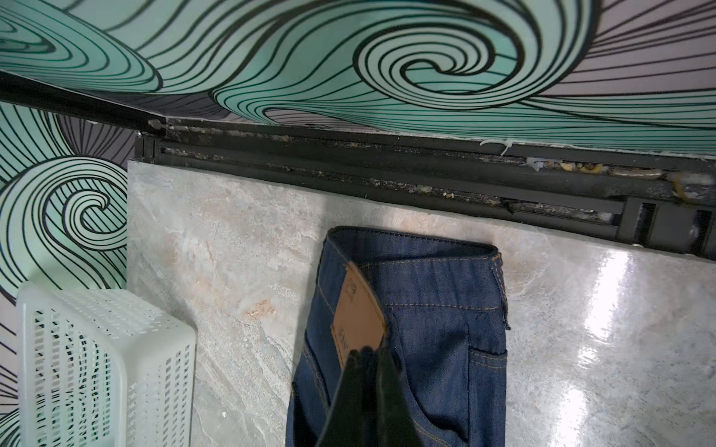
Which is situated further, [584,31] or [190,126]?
[190,126]

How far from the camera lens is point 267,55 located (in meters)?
0.15

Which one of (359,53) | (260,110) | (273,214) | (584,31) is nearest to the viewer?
(584,31)

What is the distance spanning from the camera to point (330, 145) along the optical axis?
0.27 meters

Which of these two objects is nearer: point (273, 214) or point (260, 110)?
point (260, 110)

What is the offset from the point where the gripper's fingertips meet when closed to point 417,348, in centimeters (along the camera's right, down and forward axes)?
(4.9, 5.4, 12.7)

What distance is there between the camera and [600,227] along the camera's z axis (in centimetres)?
18.6

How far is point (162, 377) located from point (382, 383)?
1.235 ft

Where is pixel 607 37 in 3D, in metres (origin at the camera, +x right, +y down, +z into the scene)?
(0.091, -0.064, 0.092)

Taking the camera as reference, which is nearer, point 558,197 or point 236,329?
point 558,197

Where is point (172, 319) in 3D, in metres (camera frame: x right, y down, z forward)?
(-0.266, 0.127, 0.352)

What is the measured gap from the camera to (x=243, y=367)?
1.041 ft

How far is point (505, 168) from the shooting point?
0.683 feet

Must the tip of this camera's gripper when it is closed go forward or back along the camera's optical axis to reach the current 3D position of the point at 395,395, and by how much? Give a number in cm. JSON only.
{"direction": "back", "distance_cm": 2.4}

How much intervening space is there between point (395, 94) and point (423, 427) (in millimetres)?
249

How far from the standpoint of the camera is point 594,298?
7.26 inches

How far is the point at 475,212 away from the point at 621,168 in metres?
0.10

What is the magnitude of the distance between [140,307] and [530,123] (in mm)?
504

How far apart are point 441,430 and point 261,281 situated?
0.23 metres

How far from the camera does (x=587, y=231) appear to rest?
18.9 centimetres

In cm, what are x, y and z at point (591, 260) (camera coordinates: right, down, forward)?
(16.9, 2.6, 18.4)

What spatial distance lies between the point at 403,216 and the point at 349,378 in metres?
0.17

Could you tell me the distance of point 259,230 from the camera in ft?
0.97

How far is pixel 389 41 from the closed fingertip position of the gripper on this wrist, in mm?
132

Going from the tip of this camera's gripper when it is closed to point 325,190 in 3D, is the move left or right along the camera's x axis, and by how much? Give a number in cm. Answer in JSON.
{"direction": "left", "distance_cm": 3.9}

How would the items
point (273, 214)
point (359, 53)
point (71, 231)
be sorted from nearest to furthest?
point (359, 53) < point (273, 214) < point (71, 231)

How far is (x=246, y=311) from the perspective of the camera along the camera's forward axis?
0.31 metres
